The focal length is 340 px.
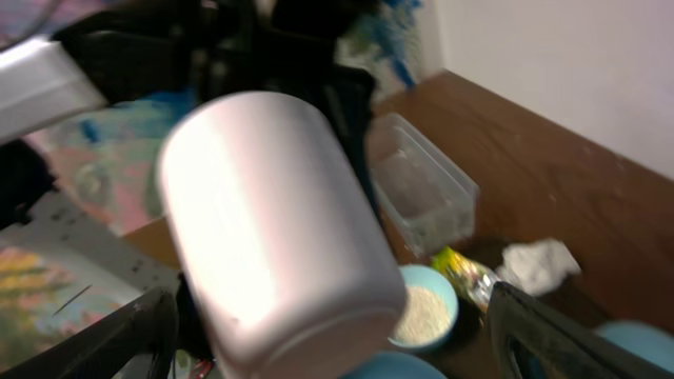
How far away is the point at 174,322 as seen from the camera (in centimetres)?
10.1

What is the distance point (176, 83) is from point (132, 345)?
0.610ft

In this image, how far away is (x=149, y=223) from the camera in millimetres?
1016

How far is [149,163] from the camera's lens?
0.931 m

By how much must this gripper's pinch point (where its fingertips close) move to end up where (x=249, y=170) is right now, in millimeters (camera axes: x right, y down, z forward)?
(-25, -40, 5)

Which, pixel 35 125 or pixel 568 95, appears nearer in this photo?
pixel 35 125

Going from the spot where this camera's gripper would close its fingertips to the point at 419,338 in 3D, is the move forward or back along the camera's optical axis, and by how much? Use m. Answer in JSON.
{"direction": "forward", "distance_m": 0.352}

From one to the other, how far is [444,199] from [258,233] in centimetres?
60.3

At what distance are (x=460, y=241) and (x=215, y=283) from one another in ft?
1.750

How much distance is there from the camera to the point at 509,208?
58.3 centimetres

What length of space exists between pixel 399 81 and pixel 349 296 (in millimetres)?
1031

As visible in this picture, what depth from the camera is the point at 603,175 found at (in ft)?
1.866

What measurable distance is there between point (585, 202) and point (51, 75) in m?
0.677

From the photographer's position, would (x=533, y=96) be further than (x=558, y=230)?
Yes

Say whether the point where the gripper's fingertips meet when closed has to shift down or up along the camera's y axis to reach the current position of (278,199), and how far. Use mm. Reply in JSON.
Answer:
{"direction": "up", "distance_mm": 32}

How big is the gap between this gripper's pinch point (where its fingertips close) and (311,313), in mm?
17

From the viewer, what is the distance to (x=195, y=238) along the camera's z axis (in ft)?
0.321

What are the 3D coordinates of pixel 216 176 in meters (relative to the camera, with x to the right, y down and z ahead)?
(-0.034, -0.003, 0.100)

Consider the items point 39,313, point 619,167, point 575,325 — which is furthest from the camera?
point 39,313

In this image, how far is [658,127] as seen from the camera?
506 millimetres

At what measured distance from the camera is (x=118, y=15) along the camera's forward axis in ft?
0.672

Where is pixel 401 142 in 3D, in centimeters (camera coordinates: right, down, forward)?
(15.6, -10.3, 78.3)

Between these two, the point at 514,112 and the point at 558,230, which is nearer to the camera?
the point at 558,230

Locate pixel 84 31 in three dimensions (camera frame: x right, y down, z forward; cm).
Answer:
(-15.1, -9.5, 20.5)

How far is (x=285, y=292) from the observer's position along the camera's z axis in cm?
8.1

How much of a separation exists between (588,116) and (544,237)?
0.266 m

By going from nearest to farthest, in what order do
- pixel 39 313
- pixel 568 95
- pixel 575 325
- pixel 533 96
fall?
1. pixel 575 325
2. pixel 568 95
3. pixel 533 96
4. pixel 39 313
